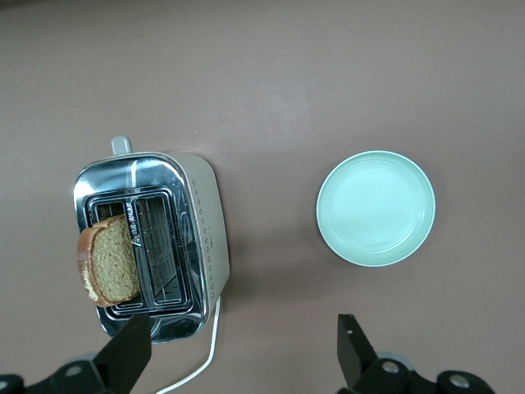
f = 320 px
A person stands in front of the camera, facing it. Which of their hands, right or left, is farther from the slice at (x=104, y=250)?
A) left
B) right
A
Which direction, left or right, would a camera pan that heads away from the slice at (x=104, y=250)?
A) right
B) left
A
